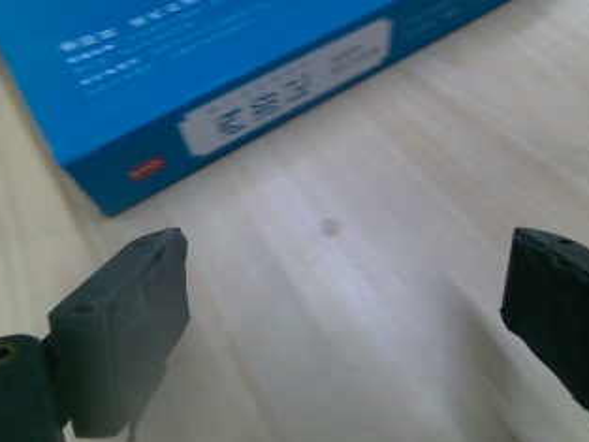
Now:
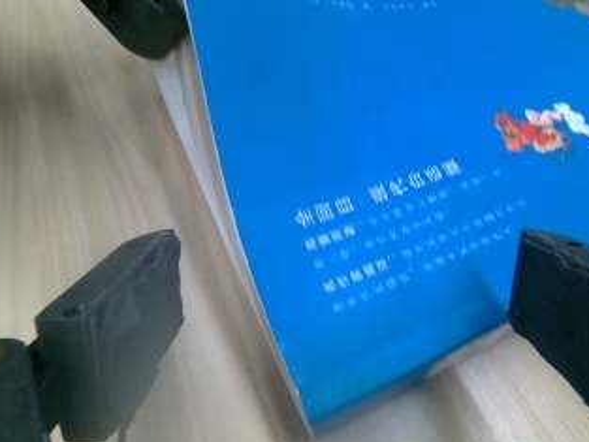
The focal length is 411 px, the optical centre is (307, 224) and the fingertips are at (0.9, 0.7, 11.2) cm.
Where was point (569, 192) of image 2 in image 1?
out of view
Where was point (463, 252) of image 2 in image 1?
[205, 43]
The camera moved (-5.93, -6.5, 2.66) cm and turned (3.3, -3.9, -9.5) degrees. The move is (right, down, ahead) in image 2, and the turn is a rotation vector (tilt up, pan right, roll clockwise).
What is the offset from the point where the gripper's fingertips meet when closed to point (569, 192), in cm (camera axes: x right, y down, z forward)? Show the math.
Match in image 1: out of view, so can't triangulate
Estimated depth ≈ 12.4 cm
Right of the camera = (x - centre x) × depth / focal length = (569 - 307) × 12.4 / 411 = 7.9 cm
Down from the camera = (y - centre y) × depth / focal length = (192 - 224) × 12.4 / 411 = -1.0 cm
Offset = (right, down, depth) - fingertips = (7.9, -1.0, 12.4) - (0.9, 0.7, 11.2) = (7.0, -1.7, 1.2) cm
Between the fingers? no
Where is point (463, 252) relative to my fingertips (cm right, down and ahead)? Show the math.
Match in image 1: (205, 43)
Lens distortion: small
With the camera's turn undone = (205, 43) rotated by (-3.3, 3.9, 9.5) degrees = (264, 61)
Shift in x = 264 - 463 = -199 px
Pixels from centre = 264 - 307 = -43 px
Depth = (focal length × move right - pixels from centre × move ahead) / shift = (411 × (-5.93) - (-43) × 2.66) / (-199) = (-2437.23 - (-114.38)) / (-199) = -2322.85 / (-199) = 11.7 cm
Right of the camera = (x - centre x) × depth / focal length = (463 - 307) × 11.7 / 411 = 4.4 cm
Down from the camera = (y - centre y) × depth / focal length = (252 - 224) × 11.7 / 411 = 0.8 cm
Offset = (right, down, depth) - fingertips = (4.4, 0.8, 11.7) - (0.9, 0.7, 11.2) = (3.5, 0.1, 0.5) cm
Between the fingers? maybe
